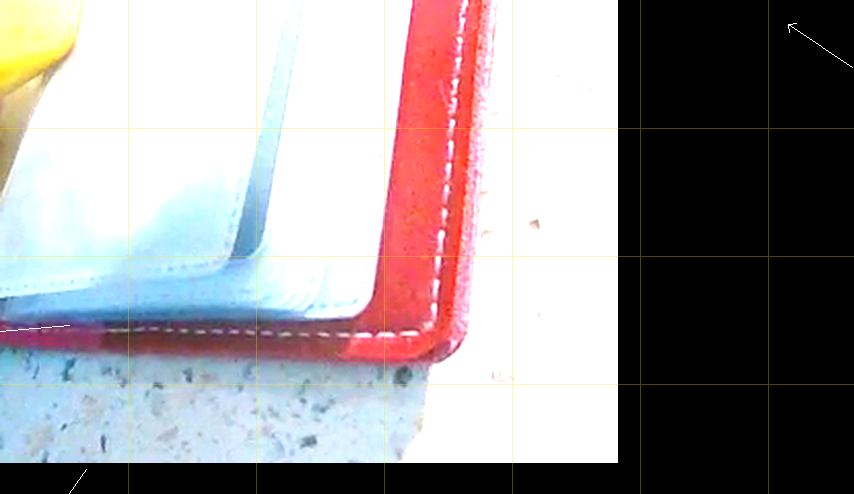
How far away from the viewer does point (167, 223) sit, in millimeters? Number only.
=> 113
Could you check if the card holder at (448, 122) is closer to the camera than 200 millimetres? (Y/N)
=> Y
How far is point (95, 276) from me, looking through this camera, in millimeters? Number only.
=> 117
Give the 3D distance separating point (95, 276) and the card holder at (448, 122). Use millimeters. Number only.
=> 55
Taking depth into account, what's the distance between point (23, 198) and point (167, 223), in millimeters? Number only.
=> 38
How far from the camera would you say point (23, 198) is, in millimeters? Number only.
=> 136
